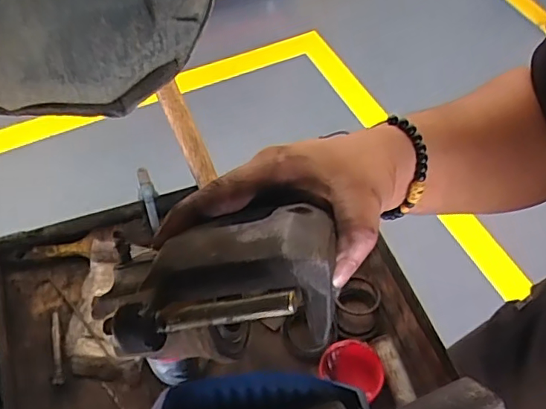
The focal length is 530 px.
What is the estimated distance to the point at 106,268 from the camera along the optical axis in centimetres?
64.4

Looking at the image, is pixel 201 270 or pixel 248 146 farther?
pixel 248 146

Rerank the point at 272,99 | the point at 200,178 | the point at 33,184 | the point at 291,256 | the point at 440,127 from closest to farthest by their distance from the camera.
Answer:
the point at 291,256, the point at 440,127, the point at 200,178, the point at 33,184, the point at 272,99

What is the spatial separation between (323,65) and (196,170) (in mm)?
1579

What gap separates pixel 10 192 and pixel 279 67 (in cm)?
103.4

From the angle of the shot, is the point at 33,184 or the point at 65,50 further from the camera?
the point at 33,184

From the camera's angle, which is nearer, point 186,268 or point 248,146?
point 186,268

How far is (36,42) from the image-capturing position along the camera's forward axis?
0.292m

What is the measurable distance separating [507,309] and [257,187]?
1.514ft

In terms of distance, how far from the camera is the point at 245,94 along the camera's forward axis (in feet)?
6.475

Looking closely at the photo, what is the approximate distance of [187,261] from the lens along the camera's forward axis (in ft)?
0.811

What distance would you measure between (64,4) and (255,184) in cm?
13.8

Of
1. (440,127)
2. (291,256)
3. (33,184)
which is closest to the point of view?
(291,256)

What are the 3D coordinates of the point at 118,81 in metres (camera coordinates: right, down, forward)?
(-0.090, -0.071, 0.310)

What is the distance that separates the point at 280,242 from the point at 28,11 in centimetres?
18.0

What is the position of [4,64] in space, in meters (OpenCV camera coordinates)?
(-0.150, -0.078, 0.298)

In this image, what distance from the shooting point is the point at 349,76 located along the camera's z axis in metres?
2.226

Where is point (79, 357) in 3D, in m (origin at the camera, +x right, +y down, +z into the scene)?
(-0.215, 0.169, 0.591)

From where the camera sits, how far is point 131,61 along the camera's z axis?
0.300 m

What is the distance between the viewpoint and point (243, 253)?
243 mm

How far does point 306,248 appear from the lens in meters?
0.240

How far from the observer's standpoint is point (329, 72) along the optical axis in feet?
7.069

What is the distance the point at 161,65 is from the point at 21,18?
0.077 metres
